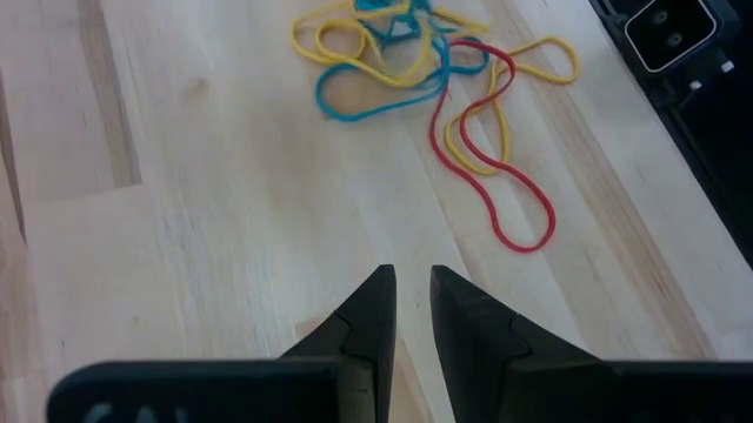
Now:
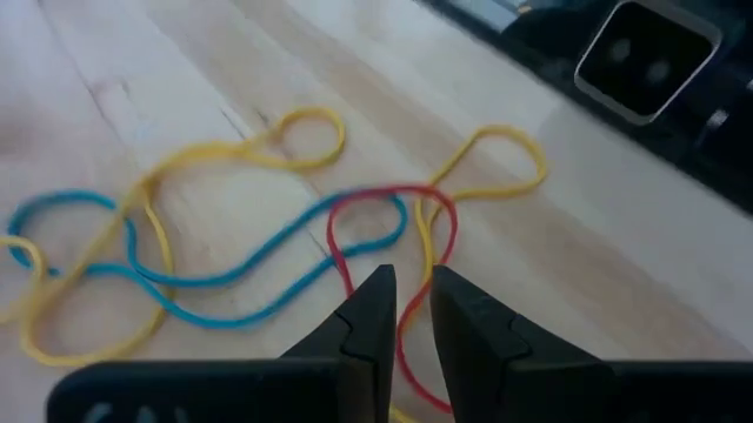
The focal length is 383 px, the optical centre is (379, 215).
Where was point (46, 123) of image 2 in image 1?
out of view
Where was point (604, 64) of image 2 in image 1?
[647, 23]
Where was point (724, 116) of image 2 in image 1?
[698, 85]
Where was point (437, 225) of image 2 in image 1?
[501, 76]
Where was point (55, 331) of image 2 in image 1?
[297, 40]
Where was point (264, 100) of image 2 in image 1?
out of view
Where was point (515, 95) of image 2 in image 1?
[581, 26]
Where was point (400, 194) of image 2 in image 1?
[489, 52]
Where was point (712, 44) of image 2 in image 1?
[711, 30]
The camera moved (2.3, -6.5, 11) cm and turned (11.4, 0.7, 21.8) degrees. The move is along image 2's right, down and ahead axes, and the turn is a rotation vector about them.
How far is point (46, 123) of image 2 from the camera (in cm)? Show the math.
Match in image 1: out of view, so can't triangulate
Estimated depth ≈ 15.4 cm
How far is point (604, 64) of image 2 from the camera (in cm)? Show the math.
Match in image 1: (647, 23)
Lens distortion: small
Corrected for the turn = (647, 23) rotated by (-11.4, -0.7, -21.8) degrees = (548, 36)
Disparity in x = 548 − 604 = -56 px
Pixels from centre = 548 − 379 = 169 px
Depth = (focal length × move right − pixels from centre × move ahead) ÷ disparity = (383 × 2.3 − 169 × 11) ÷ (-56) = (880.9 − 1859) ÷ (-56) = -978.1 ÷ (-56) = 17.5 cm
